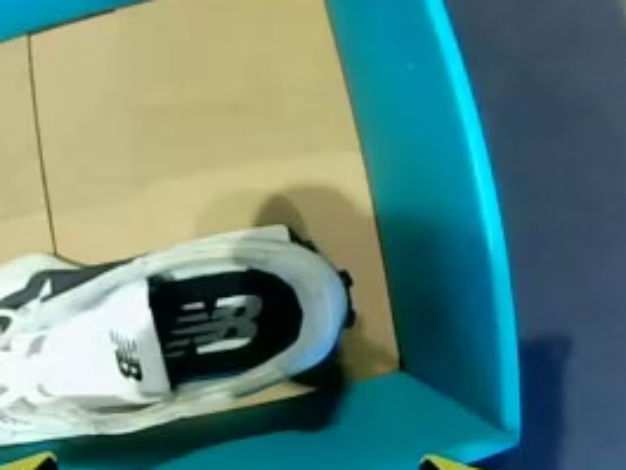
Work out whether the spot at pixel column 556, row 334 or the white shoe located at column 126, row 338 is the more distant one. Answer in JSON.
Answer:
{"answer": "spot at pixel column 556, row 334"}
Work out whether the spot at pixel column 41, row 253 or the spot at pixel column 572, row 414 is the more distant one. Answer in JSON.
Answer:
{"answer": "spot at pixel column 572, row 414"}
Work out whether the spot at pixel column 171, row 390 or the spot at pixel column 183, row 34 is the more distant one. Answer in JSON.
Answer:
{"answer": "spot at pixel column 183, row 34"}
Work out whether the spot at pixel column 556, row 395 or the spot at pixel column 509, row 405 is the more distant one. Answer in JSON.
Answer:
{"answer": "spot at pixel column 556, row 395"}
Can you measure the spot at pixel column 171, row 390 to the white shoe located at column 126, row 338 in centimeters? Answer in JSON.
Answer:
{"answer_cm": 3.6}
